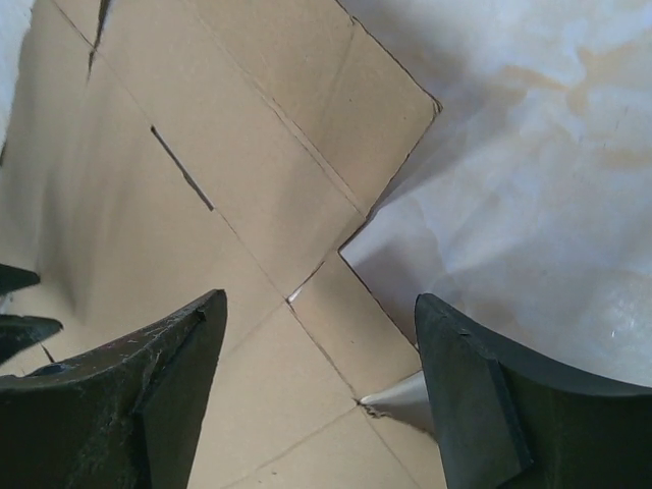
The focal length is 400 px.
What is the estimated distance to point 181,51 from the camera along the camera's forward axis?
0.626 ft

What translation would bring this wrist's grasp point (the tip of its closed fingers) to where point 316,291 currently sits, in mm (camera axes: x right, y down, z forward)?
(-1, 0, 33)

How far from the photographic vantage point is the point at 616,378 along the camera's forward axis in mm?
128

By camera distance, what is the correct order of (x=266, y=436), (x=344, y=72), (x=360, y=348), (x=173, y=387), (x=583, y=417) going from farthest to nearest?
(x=266, y=436)
(x=360, y=348)
(x=344, y=72)
(x=173, y=387)
(x=583, y=417)

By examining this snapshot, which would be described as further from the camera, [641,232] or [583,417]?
[641,232]

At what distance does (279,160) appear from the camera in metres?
0.176

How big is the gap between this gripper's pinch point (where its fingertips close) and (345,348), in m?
0.043

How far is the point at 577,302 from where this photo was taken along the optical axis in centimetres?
12.9

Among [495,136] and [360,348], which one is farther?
[360,348]

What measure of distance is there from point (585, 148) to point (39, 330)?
0.334 metres

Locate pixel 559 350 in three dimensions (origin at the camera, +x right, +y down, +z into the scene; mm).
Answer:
(80, 35, 135)

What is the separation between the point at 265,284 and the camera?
0.197 m

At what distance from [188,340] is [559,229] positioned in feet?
0.389

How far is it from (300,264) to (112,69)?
0.155m

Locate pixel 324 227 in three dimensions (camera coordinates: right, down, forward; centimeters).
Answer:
(-0.1, -0.9, 17.2)

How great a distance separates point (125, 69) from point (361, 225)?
0.159 m

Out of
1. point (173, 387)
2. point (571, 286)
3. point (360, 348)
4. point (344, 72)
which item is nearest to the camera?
point (173, 387)

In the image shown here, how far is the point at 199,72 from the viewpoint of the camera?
7.42 inches

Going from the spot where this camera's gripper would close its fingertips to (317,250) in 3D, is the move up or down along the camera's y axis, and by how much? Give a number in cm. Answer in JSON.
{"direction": "up", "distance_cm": 1.9}

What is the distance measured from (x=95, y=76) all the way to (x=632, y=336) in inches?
11.13

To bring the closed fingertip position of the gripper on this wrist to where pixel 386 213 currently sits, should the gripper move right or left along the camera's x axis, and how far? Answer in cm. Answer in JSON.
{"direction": "right", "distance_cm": 2.7}

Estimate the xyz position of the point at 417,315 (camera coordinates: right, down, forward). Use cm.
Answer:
(3.4, 2.5, 14.7)

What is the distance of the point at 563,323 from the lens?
0.133 m

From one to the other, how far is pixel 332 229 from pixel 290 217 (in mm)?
22

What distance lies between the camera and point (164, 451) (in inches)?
3.68

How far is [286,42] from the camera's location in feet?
0.530
